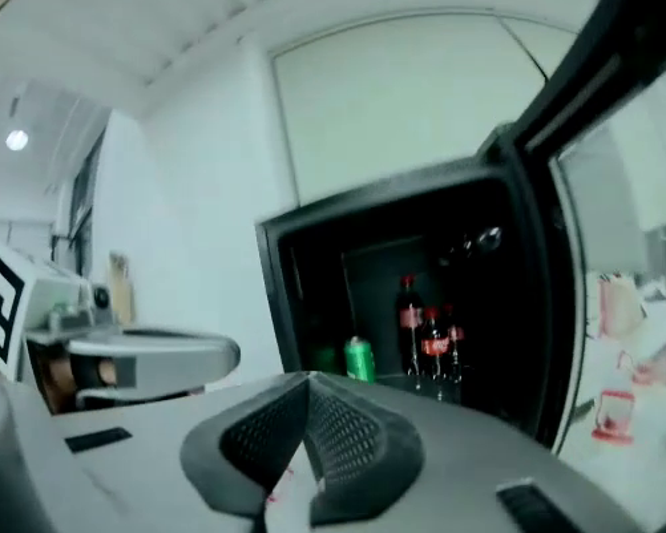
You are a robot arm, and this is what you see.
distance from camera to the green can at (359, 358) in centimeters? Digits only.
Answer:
42.4
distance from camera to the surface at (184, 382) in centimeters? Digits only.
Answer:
9.0
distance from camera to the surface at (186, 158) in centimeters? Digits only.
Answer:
99.0
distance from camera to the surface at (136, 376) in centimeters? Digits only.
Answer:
7.3
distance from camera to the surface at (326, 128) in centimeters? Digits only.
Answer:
96.6
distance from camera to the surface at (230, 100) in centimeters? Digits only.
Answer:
91.1
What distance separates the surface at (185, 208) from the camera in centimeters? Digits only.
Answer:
98.5
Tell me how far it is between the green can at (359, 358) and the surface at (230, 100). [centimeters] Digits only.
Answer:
146.5
